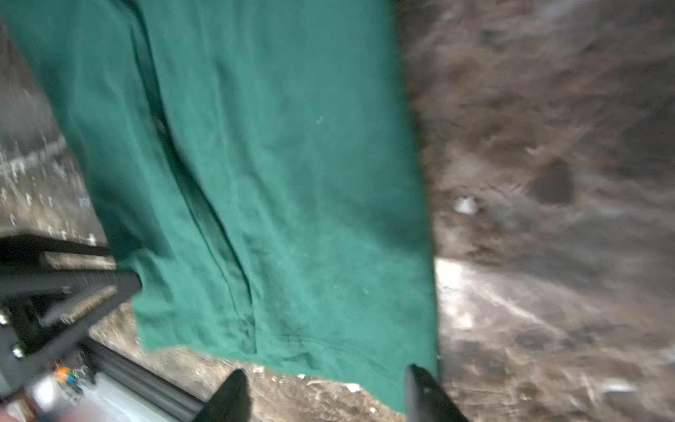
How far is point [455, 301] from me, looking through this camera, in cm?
13.3 cm
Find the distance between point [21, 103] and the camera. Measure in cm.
22.1 cm
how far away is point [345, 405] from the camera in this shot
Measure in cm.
18.5 cm
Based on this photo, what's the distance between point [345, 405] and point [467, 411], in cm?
7.8 cm
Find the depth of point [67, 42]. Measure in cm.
16.8 cm
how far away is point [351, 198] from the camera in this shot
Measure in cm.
13.0 cm
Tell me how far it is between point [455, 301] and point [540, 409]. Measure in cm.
6.5 cm
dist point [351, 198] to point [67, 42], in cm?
20.5 cm
